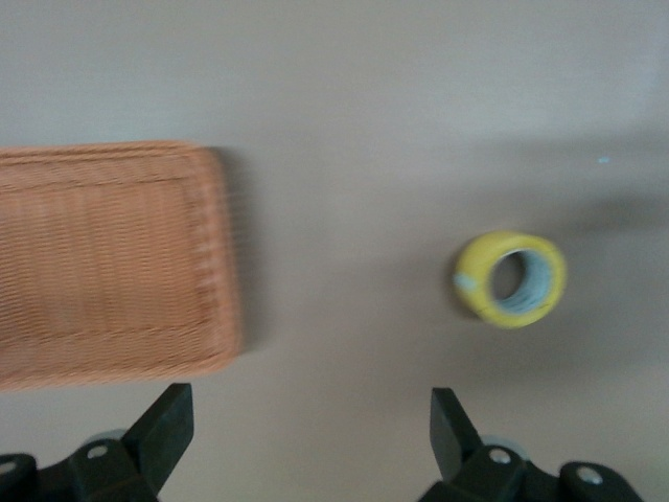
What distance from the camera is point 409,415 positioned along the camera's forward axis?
538mm

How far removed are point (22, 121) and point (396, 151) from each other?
0.41 metres

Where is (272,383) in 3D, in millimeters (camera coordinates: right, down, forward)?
(-83, 161, 511)

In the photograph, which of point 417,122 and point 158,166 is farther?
point 417,122

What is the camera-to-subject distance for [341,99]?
0.45m

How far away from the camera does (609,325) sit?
0.54m

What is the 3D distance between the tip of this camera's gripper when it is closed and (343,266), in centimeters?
33.0

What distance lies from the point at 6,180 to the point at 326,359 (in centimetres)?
40.2

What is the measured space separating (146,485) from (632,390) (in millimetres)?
677

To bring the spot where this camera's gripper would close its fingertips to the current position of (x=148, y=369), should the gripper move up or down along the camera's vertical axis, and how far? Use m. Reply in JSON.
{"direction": "down", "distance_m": 0.060}

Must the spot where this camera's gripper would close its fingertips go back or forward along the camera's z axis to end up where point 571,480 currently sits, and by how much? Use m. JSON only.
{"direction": "back", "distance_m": 0.069}

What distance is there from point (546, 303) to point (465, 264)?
0.344 feet

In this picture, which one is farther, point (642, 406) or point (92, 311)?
point (642, 406)

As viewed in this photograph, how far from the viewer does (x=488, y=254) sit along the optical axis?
46.0 centimetres

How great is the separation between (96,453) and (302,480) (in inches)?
19.86

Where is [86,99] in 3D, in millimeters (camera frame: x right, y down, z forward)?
(-268, -166, 427)

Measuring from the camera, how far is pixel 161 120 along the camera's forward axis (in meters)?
0.44

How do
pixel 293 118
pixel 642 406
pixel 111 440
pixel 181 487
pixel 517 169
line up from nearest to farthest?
1. pixel 111 440
2. pixel 293 118
3. pixel 517 169
4. pixel 181 487
5. pixel 642 406

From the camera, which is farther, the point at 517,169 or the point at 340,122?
the point at 517,169

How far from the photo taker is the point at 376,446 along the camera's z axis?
21.36 inches

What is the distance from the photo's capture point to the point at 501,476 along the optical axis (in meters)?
0.10

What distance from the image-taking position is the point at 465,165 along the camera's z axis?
47.9 cm

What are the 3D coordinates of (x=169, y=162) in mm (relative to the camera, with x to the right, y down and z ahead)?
(-171, -94, 410)

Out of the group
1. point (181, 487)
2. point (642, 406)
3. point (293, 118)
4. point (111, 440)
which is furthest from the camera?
point (642, 406)

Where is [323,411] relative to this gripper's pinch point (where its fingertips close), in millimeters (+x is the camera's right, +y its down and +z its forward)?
(-8, 140, 361)

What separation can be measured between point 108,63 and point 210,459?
485 millimetres

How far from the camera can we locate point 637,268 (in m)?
0.53
